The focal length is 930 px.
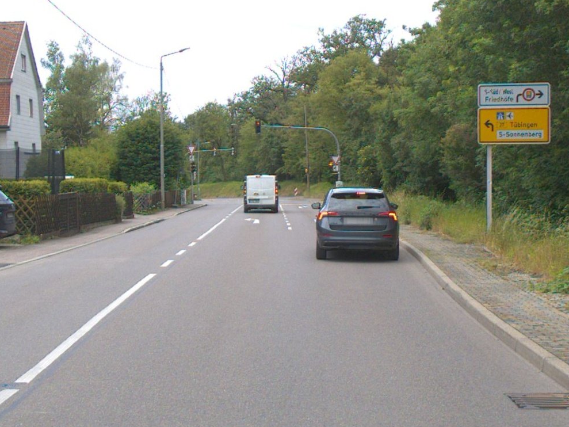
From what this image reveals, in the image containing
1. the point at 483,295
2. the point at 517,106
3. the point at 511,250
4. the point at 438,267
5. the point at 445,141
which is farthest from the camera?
the point at 445,141

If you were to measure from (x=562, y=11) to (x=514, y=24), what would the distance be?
203cm

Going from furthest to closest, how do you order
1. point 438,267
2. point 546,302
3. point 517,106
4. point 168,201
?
point 168,201 → point 517,106 → point 438,267 → point 546,302

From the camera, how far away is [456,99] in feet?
92.6

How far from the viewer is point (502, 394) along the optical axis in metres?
7.38

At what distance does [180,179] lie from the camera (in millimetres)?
62712

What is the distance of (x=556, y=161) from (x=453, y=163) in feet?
45.1

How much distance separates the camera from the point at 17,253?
2341 cm

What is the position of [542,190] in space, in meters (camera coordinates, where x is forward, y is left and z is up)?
(30.73, -8.42, 0.73)

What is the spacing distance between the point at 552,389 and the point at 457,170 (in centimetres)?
3725

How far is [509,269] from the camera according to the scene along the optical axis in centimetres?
1710

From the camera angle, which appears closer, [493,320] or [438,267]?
[493,320]

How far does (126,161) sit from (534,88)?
37.2 m

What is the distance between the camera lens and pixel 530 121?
21591 millimetres

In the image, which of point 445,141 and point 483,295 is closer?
point 483,295

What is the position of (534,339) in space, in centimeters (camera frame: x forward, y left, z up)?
(928, -245, -118)

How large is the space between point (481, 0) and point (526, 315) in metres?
18.3

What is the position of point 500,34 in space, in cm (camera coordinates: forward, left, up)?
(2797, -648, 511)

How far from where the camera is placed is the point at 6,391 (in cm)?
726

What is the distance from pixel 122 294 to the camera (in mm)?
13767

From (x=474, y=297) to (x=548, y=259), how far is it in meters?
2.71

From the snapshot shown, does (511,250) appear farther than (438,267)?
Yes

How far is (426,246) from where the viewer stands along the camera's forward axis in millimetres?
23083
